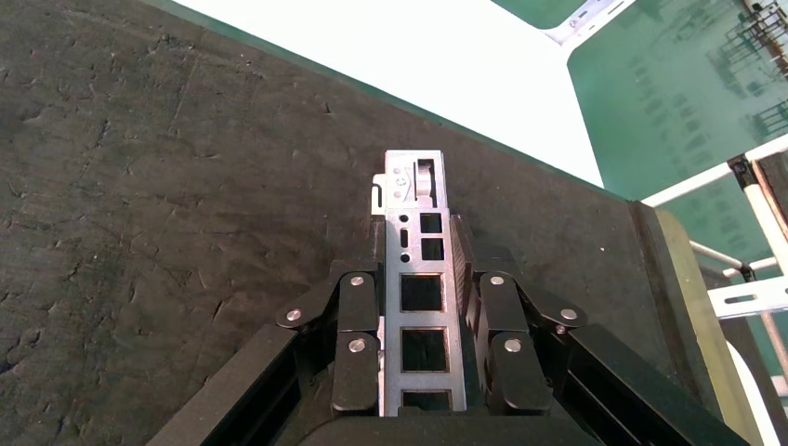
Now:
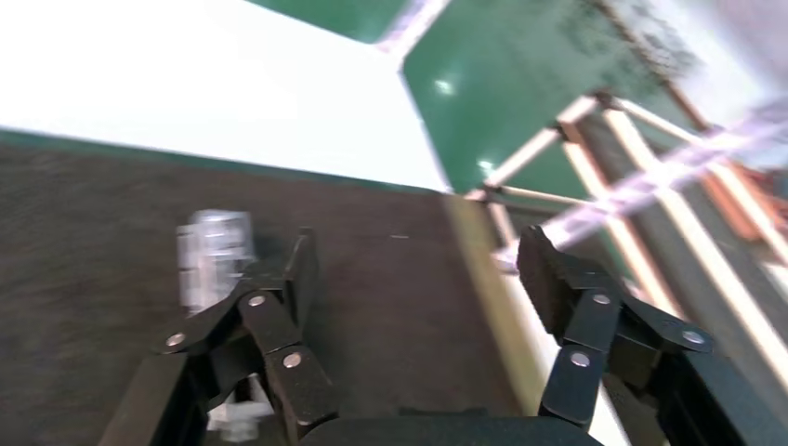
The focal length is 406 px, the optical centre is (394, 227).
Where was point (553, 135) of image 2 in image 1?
[727, 172]
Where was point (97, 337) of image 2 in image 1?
[273, 291]
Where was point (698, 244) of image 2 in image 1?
out of view
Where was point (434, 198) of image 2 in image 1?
[635, 210]
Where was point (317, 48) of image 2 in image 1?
[485, 24]
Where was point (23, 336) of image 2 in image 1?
[195, 267]
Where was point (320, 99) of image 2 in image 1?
[483, 78]
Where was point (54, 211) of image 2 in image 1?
[246, 119]
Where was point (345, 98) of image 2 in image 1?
[508, 82]
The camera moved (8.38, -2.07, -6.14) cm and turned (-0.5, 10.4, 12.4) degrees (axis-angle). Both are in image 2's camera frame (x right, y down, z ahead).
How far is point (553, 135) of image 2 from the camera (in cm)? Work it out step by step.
Match in image 1: (727, 172)
Lens distortion: small
With the camera's turn undone = (727, 172) rotated by (0.5, -10.4, -12.4) degrees = (603, 120)
Parallax in x = 603 - 553 = 50 px
Pixels from centre = 603 - 394 = 209 px
Depth = (focal length * move right - pixels from centre * move ahead) / parallax = (406 * 8.38 - 209 * (-6.14)) / 50 = (3402.28 - (-1283.26)) / 50 = 4685.54 / 50 = 93.7 cm
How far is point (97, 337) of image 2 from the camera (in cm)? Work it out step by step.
Match in image 1: (273, 291)
Lens distortion: small
With the camera's turn undone = (273, 291) rotated by (0.5, -10.4, -12.4) degrees = (206, 326)
Parallax in x = 206 - 97 = 109 px
Pixels from centre = 206 - 394 = -188 px
Depth = (focal length * move right - pixels from centre * move ahead) / parallax = (406 * 8.38 - (-188) * (-6.14)) / 109 = (3402.28 - 1154.32) / 109 = 2247.96 / 109 = 20.6 cm
